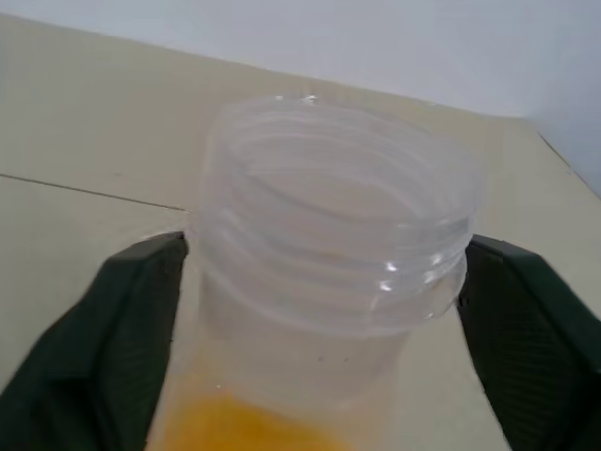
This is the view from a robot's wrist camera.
(1) Is pixel x=306, y=22 set back farther from the camera than pixel x=461, y=303? Return a boolean.
Solution: true
(2) Along the optical axis, what's the offset from pixel x=168, y=335 to pixel x=324, y=78 in centimetres? No need to be exact.
Solution: 48 cm farther.
(3) What's the distance from my viewpoint to pixel x=561, y=444 in centimetres? No need to be exact.
Solution: Close to 6 cm.
(4) Could you estimate how far pixel x=247, y=6 is from the camera in centimetres? No need to be exact.
Solution: Its depth is about 51 cm.
(5) Give an estimate of the distance between pixel x=461, y=303 and pixel x=168, y=335. Measure in centimetres. No need to be exact.
Solution: ~6 cm
